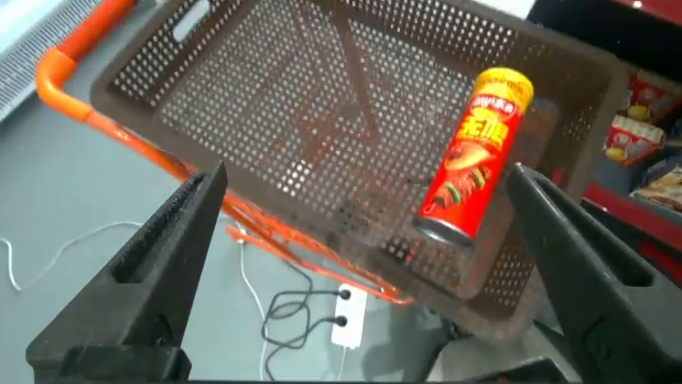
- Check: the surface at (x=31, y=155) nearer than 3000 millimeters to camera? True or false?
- true
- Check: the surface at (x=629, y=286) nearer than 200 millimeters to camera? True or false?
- true
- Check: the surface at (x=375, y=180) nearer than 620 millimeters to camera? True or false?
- true
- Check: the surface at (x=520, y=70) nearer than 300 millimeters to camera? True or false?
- false
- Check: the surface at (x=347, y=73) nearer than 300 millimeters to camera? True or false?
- false
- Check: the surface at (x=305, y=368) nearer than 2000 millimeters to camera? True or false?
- true
